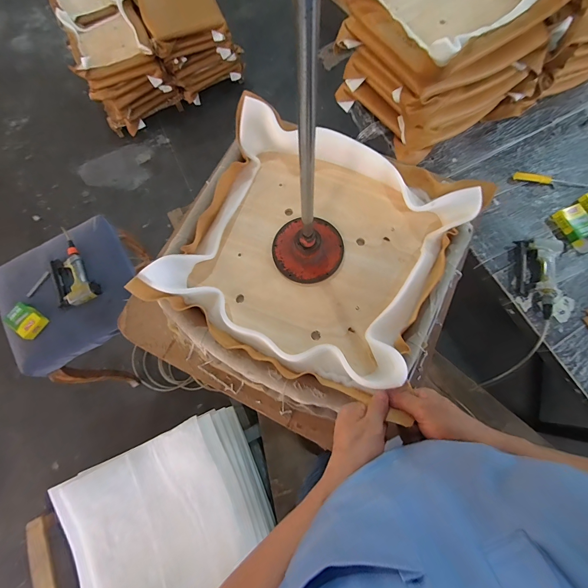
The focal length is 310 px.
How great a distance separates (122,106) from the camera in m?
1.846

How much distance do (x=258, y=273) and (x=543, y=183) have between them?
104.6cm

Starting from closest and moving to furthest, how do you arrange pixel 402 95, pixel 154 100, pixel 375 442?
1. pixel 375 442
2. pixel 402 95
3. pixel 154 100

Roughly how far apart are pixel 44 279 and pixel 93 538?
897 millimetres

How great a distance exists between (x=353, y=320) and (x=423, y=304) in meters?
0.134

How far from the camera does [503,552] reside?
0.651 ft

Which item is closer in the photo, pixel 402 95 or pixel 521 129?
pixel 402 95

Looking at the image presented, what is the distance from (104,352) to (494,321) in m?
1.973

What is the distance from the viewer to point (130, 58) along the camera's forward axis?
166.9 cm

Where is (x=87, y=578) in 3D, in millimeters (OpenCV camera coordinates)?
(-694, 954, 1082)

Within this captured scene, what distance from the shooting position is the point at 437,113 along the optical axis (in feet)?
3.089

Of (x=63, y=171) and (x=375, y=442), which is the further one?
(x=63, y=171)

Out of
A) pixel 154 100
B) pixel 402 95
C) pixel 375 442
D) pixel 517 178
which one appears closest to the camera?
pixel 375 442

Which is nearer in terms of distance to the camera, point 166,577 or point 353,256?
point 353,256

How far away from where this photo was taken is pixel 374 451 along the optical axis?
403 mm

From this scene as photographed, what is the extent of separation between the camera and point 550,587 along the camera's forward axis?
17.3cm

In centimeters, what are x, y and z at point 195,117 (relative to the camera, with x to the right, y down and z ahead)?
(-65.5, -117.3, 203.0)

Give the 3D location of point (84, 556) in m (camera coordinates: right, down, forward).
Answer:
(-0.711, 0.889, 1.092)

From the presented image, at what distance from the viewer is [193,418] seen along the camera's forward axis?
44.71 inches

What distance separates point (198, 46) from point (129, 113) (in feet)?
1.881

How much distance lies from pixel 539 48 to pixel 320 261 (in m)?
0.966

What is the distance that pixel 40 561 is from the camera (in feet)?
4.522

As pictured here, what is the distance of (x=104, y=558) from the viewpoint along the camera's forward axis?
1.088 meters
